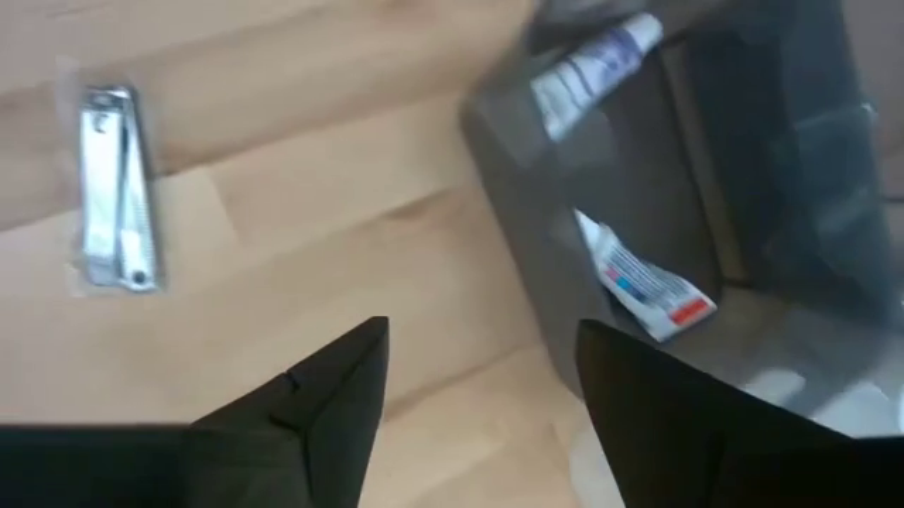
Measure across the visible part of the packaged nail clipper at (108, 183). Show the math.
True size ≈ 8.8 cm
Opposite edges: (101, 74), (116, 293)
Size in pixels = sqrt((116 - 101)^2 + (293 - 74)^2) = 220 px
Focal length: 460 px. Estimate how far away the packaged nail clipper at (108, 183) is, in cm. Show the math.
Distance from the camera = focal length * true size / size in pixels = 460 * 8.8 / 220 = 18.4 cm
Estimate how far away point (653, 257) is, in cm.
26.4
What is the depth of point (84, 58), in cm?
17.5
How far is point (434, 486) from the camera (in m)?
0.246
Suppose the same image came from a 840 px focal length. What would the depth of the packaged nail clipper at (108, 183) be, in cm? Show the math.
Distance from the camera = focal length * true size / size in pixels = 840 * 8.8 / 220 = 33.6 cm
